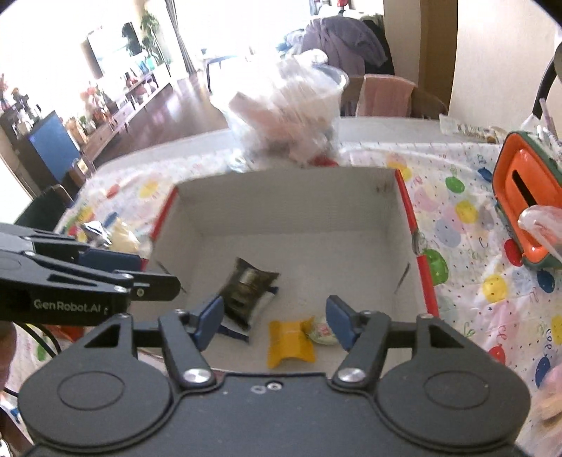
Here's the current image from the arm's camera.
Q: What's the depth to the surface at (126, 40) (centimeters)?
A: 269.1 cm.
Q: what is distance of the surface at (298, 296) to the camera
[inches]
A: 12.4 in.
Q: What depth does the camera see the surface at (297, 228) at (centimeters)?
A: 36.6 cm.
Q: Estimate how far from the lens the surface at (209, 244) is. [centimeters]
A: 38.8 cm.
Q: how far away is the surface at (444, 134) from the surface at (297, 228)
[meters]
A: 0.429 m.
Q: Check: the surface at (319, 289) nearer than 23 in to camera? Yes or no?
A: Yes.
